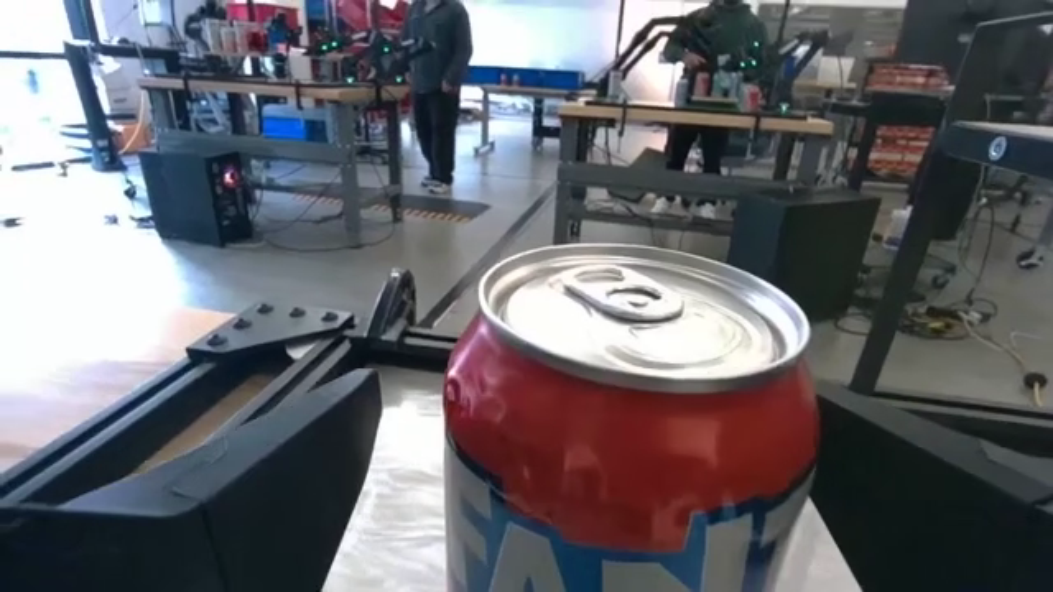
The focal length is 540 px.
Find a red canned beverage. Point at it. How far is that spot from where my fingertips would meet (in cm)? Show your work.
Where the fingertips would meet: at (580, 395), depth: about 11.0 cm
Red canned beverage: at (630, 395), depth: about 7.5 cm
Ahead = object depth - fingertip depth = 7.5 - 11.0 = -3.5 cm
Right of the fingertips: about 0.4 cm
Down from the fingertips: about -0.6 cm
Total distance = sqrt(ahead^2 + right^2 + down^2) = sqrt((-3.5)^2 + 0.4^2 + (-0.6)^2) = 3.6 cm
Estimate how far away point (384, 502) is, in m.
0.203
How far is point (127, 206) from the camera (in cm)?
326.8
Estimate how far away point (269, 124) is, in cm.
347.6
